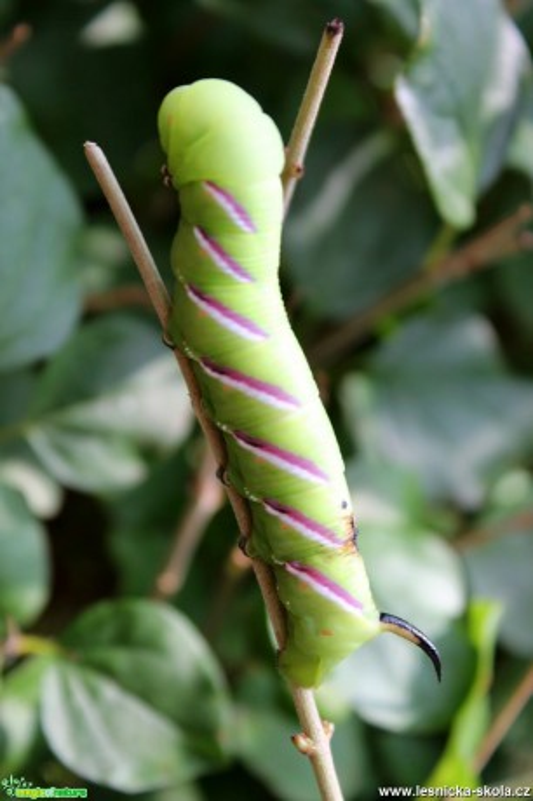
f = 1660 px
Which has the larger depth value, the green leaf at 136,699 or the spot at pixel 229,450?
The green leaf at 136,699.
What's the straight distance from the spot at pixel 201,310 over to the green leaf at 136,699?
Approximately 2.9 inches.
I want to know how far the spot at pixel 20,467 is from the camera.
Approximately 10.7 inches.
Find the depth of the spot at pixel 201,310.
Approximately 7.8 inches.
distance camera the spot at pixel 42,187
Approximately 9.7 inches.
